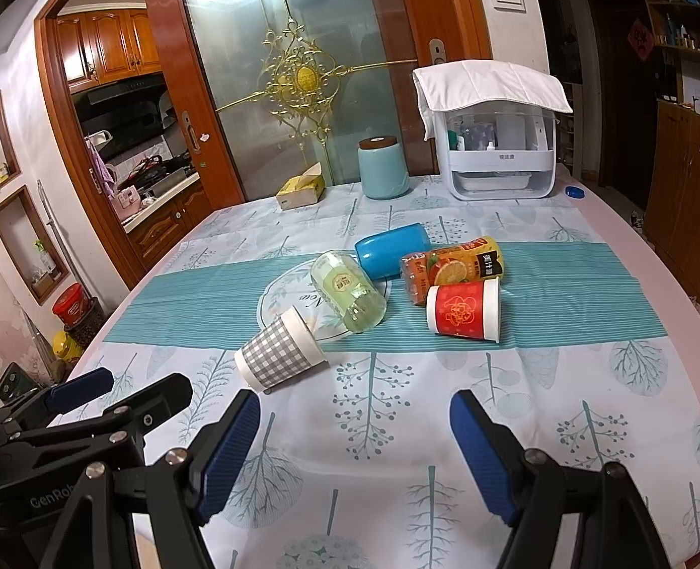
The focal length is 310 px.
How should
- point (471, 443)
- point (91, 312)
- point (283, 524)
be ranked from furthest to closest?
point (91, 312)
point (283, 524)
point (471, 443)

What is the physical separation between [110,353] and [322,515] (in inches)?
20.34

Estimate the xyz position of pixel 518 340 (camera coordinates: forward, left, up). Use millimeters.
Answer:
(307, -189, -60)

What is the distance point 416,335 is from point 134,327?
0.535m

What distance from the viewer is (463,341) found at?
0.326m

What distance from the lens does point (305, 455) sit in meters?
0.255

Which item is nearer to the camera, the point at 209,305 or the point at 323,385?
the point at 323,385

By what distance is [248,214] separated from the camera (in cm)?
83.1

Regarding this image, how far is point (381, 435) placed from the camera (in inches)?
10.17

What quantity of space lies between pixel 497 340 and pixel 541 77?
545mm

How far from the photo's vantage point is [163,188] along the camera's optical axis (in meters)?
1.576

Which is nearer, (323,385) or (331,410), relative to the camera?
(331,410)

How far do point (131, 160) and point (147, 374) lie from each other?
2131 millimetres

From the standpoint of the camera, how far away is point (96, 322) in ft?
3.669

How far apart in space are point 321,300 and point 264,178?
0.637 metres

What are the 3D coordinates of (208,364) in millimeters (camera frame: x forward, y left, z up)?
(380, 194, -106)

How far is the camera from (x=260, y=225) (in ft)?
2.397

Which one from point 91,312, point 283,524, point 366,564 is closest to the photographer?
point 366,564

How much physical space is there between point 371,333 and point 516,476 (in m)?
0.307

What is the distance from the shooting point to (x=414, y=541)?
0.566ft

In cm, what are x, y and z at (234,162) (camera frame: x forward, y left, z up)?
(88.2, 36.7, 39.3)

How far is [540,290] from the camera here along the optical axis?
0.359 m
